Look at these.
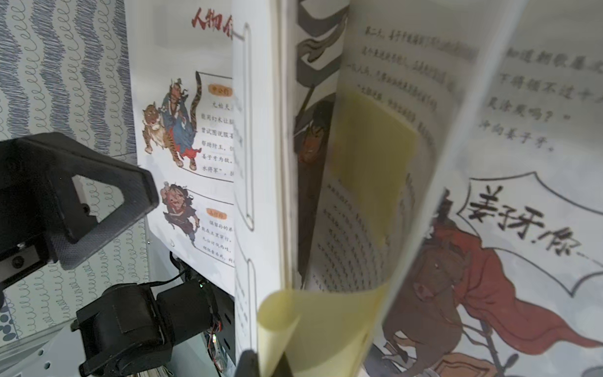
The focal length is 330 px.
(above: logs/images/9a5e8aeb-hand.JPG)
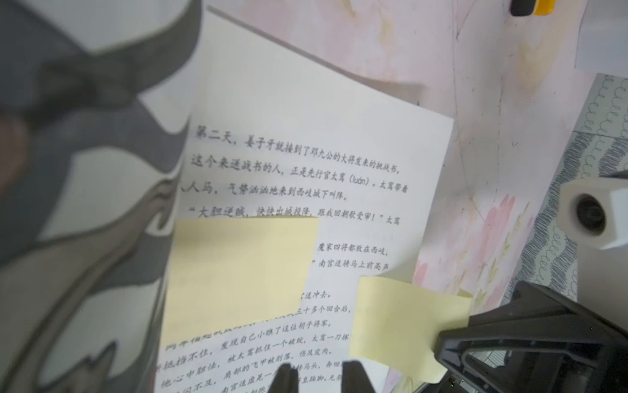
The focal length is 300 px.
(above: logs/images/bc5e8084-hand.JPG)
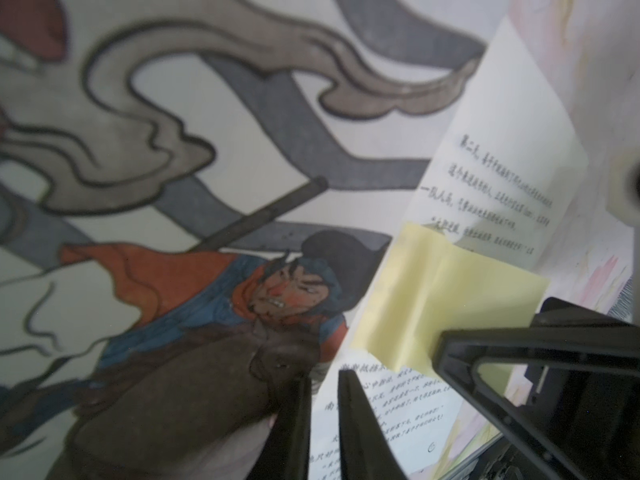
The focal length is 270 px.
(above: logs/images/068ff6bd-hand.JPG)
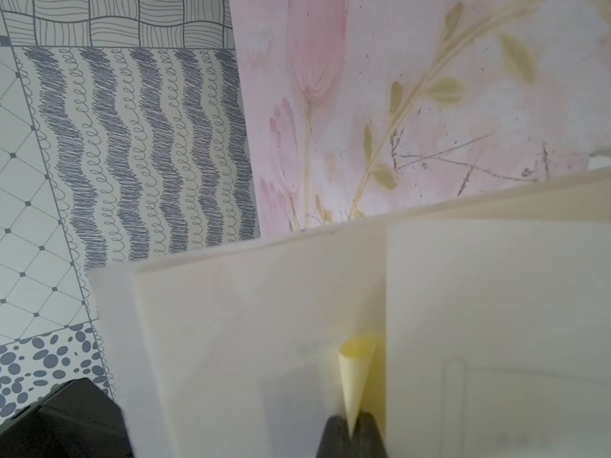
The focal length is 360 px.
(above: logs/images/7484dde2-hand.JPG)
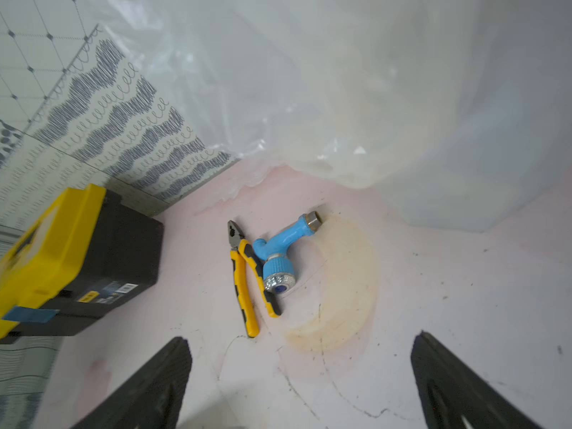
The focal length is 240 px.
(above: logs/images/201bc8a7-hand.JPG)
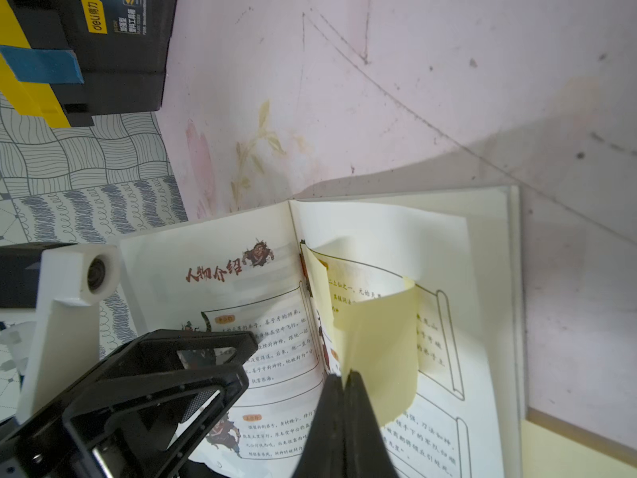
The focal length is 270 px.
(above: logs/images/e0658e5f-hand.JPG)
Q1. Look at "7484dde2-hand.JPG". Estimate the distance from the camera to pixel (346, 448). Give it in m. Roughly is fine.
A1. about 0.08 m

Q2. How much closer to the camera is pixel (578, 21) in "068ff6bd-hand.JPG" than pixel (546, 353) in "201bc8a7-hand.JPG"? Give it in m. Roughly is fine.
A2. 0.06 m

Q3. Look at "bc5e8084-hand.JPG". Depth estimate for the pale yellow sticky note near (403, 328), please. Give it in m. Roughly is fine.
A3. about 0.18 m

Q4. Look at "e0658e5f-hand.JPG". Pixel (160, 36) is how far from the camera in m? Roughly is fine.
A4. about 0.34 m

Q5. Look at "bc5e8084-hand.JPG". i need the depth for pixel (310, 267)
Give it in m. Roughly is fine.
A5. about 0.16 m

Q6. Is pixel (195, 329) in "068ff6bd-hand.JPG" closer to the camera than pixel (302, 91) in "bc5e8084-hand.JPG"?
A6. yep

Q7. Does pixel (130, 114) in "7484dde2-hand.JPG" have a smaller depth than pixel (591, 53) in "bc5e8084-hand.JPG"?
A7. nope

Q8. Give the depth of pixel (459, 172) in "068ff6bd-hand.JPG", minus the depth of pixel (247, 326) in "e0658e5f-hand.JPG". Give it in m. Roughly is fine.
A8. -0.12 m

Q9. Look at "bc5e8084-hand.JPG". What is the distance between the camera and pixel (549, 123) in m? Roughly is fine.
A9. about 0.39 m

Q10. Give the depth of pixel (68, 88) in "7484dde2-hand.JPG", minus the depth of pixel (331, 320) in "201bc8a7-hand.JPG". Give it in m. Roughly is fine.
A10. 0.24 m

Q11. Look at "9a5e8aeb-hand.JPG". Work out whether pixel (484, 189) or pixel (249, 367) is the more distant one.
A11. pixel (484, 189)

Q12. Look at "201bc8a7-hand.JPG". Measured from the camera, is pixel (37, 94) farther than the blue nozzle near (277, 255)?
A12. yep

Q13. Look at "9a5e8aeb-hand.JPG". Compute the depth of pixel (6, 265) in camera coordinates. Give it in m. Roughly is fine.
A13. about 0.15 m

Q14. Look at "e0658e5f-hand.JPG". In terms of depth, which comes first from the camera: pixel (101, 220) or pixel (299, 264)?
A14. pixel (299, 264)

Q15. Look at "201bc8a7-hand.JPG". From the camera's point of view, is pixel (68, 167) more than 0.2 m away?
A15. yep

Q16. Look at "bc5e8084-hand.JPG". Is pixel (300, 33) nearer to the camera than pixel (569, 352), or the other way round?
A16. pixel (300, 33)

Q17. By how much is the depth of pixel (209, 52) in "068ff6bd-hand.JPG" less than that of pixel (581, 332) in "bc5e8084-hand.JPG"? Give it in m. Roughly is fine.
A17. 0.10 m

